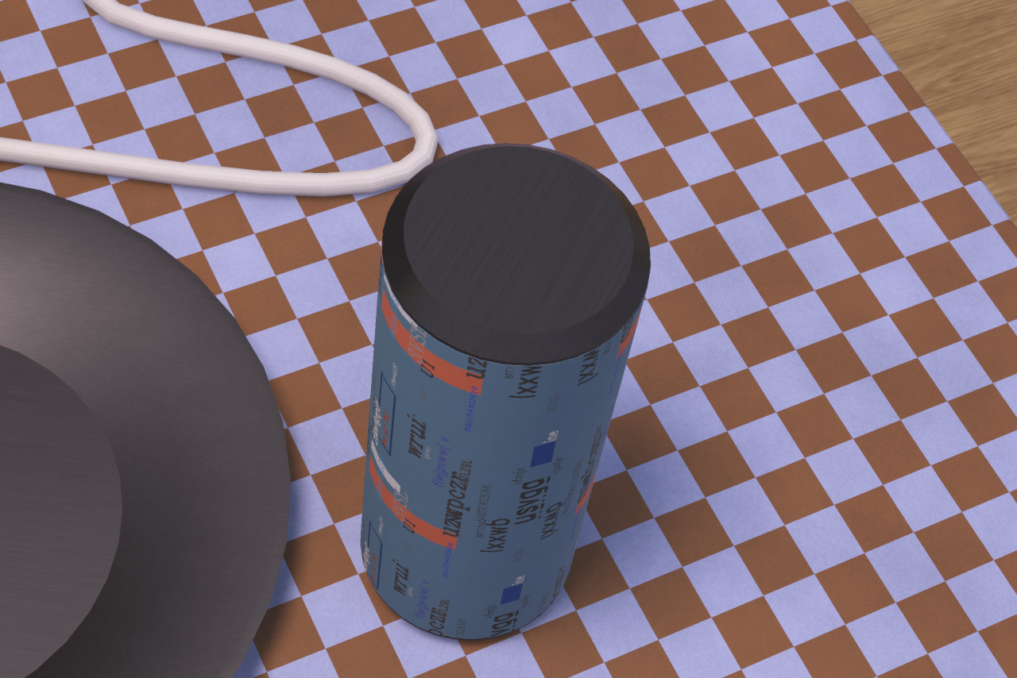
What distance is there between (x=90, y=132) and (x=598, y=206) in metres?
0.217

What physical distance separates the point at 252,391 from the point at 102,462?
4.1cm

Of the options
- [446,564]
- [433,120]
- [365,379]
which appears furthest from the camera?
[433,120]

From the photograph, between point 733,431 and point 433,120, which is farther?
point 433,120

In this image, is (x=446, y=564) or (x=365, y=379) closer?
(x=446, y=564)

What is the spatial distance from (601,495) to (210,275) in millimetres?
122

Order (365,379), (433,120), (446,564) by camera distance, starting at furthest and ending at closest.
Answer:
1. (433,120)
2. (365,379)
3. (446,564)

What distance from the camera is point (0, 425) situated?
0.489m

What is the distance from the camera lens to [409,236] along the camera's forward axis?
373mm

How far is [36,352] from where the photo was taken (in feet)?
1.644

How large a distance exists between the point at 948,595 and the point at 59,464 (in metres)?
0.227

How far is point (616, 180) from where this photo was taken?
557mm

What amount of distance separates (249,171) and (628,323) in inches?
7.68

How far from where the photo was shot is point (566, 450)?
1.313 ft

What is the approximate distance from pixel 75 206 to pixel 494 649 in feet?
0.534

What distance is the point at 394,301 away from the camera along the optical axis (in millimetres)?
373

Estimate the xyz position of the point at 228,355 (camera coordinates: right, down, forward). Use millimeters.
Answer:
(-71, 4, 494)

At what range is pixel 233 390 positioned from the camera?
48.9 cm

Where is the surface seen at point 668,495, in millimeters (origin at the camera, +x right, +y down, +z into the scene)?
(42, 41, 502)

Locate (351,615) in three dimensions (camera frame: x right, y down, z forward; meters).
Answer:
(-0.038, 0.068, 0.475)

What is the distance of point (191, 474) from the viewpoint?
0.479 meters

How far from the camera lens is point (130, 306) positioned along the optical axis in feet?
1.648

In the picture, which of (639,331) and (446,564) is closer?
(446,564)
